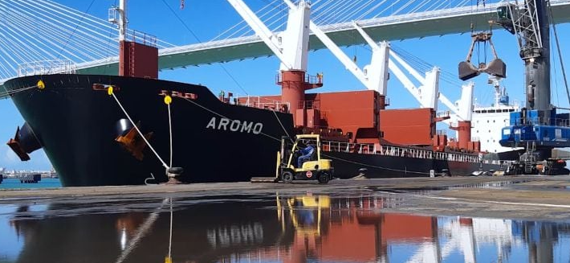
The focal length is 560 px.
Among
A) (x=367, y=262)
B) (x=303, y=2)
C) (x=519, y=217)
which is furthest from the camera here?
(x=303, y=2)

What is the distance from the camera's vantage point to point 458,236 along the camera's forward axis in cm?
697

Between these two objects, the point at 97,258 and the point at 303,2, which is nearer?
the point at 97,258

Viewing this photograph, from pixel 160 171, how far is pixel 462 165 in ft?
135

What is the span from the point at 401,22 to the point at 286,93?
1346 inches

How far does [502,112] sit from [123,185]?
187ft

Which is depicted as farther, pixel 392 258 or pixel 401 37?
pixel 401 37

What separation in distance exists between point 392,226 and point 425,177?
40.7 meters

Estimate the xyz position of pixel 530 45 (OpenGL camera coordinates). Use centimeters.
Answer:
(2157, 755, -4898)

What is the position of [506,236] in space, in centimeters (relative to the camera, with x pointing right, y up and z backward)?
(277, -130, -691)

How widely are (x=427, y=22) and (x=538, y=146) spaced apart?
21404 mm

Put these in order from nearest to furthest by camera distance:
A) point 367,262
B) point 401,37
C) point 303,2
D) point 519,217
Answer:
point 367,262
point 519,217
point 303,2
point 401,37

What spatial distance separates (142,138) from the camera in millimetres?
22738

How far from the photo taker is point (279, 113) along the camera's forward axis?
96.6 feet

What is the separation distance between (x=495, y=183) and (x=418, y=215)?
18.3m

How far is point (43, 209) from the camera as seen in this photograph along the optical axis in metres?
12.6

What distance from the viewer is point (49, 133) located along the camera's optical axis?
23237mm

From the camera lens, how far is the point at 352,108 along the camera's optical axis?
38.7m

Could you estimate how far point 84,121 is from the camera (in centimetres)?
2226

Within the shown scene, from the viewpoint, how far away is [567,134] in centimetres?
4837

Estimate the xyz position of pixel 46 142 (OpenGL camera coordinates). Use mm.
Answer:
(-9815, -472, -23676)

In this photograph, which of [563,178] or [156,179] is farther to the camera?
[563,178]

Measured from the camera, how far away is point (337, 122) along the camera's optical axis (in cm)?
3923
